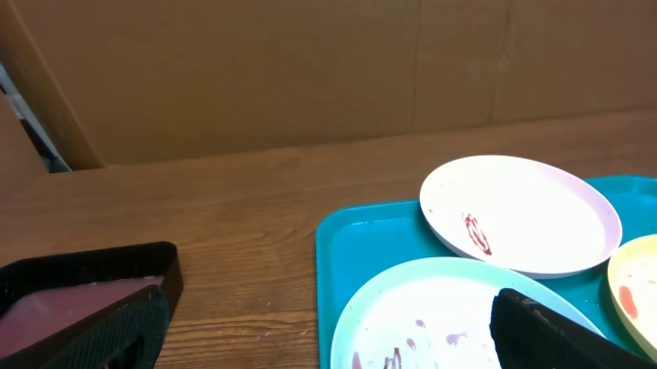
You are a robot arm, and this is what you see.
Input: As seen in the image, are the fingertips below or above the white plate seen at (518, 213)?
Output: Below
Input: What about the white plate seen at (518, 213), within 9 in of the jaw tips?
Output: No
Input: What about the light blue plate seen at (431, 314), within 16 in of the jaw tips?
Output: Yes
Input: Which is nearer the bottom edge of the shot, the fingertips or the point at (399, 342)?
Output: The point at (399, 342)
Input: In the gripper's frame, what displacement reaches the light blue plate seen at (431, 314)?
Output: Right: 3.3 in, down: 5.6 in, forward: 5.1 in
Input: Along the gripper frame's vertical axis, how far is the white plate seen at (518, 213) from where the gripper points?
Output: Down: 4.6 in
